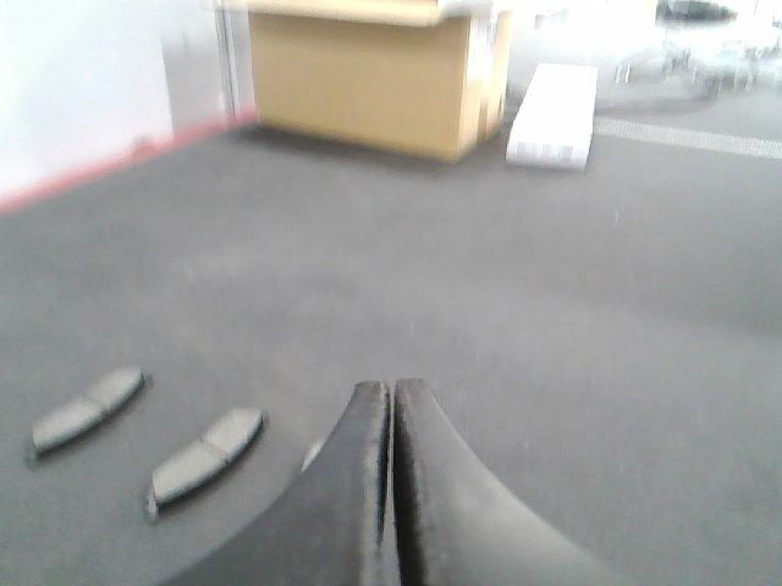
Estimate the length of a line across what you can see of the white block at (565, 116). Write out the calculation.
Actual size ≈ 14.2 cm
Opposite edges: (518, 111), (593, 119)
Size in pixels = √((593 − 518)² + (119 − 111)²) = 75 px
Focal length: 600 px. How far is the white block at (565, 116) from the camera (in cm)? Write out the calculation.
Depth = focal length × actual size ÷ size in pixels = 600 × 14.2 ÷ 75 = 113.6 cm
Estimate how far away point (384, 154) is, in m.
1.12
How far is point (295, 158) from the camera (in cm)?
109.1
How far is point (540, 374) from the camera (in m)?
0.57
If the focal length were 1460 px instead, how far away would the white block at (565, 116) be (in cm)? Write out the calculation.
Depth = focal length × actual size ÷ size in pixels = 1460 × 14.2 ÷ 75 = 276.4 cm
